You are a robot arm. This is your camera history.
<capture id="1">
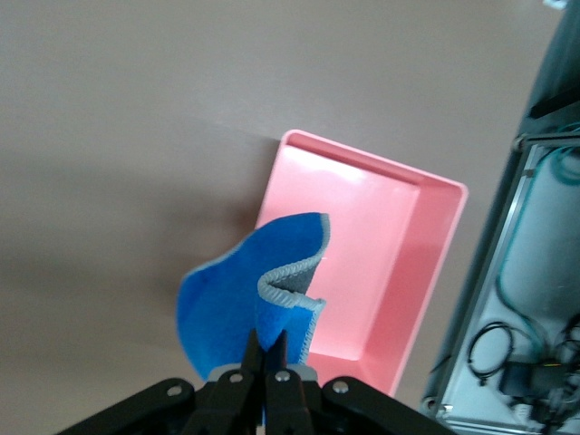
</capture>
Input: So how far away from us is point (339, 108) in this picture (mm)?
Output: approx. 495 mm
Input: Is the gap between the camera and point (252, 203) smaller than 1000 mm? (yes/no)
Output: yes
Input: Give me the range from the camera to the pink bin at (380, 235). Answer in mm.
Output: approx. 537 mm
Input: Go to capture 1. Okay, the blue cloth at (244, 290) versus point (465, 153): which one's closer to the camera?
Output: the blue cloth at (244, 290)
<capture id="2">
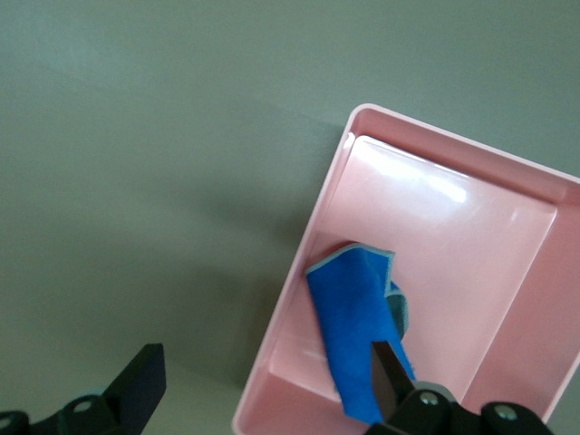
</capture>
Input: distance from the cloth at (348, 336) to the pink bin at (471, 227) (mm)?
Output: approx. 172 mm
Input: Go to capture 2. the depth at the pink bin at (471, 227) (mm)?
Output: approx. 369 mm
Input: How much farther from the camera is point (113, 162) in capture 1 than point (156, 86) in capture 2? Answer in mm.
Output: 66 mm
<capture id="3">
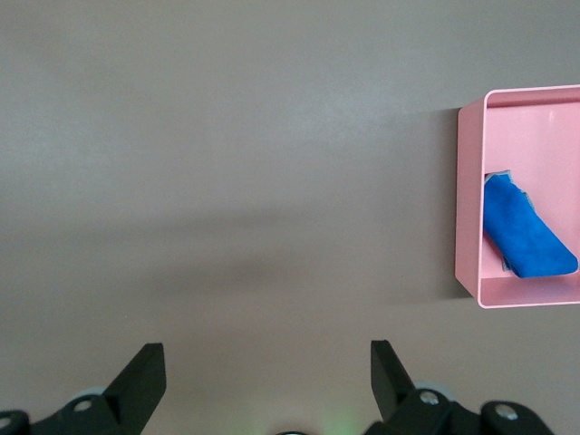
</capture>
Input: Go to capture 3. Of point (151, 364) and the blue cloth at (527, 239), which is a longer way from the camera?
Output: the blue cloth at (527, 239)
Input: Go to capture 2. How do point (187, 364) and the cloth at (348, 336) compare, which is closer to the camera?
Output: the cloth at (348, 336)
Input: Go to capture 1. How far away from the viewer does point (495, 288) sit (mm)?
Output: approx. 1380 mm
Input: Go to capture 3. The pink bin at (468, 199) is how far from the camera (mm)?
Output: approx. 553 mm
